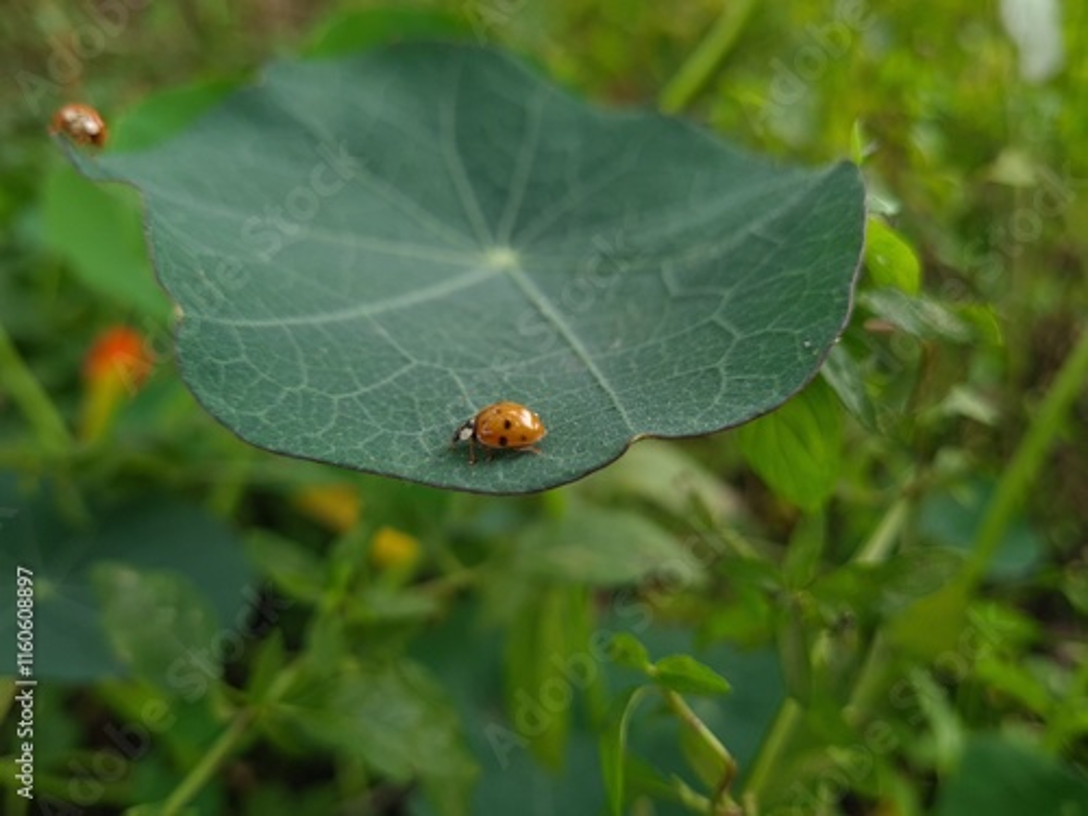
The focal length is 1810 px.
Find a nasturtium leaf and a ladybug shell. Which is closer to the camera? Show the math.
Nasturtium leaf: pixel (479, 266), depth ≈ 18.0 cm
Ladybug shell: pixel (508, 427), depth ≈ 13.8 cm
Comparison: 13.8 < 18.0
Closer: ladybug shell
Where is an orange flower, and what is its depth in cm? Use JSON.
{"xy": [112, 377], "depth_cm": 21.0}
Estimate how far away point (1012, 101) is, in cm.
21.4
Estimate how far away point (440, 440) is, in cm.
14.2
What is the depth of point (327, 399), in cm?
14.5
